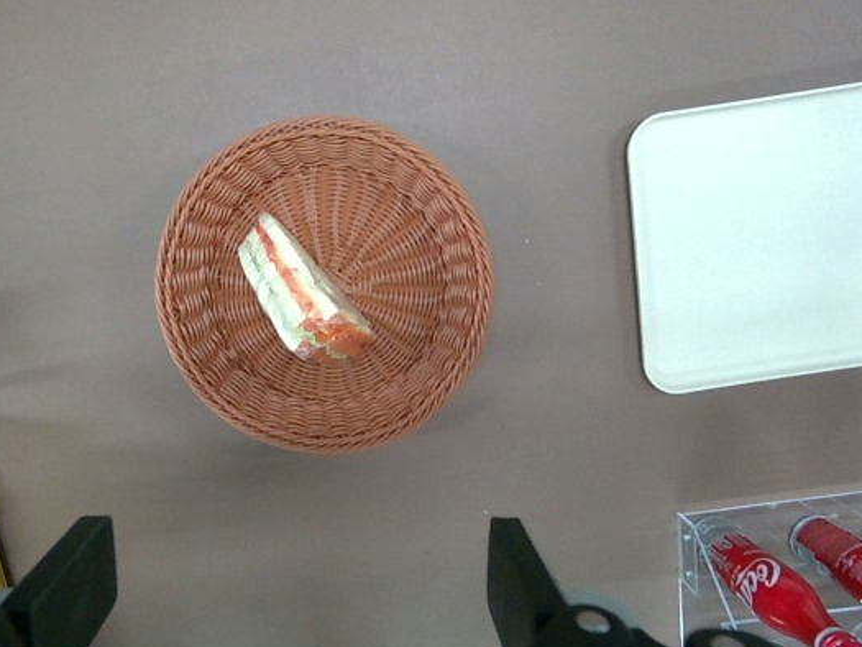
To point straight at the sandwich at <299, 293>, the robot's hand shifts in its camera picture up.
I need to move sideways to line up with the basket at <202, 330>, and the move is 12.3 cm to the left.
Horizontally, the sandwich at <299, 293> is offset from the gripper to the left.
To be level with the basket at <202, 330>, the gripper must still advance 41.9 cm.
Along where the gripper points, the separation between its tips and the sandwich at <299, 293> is 33.9 cm.
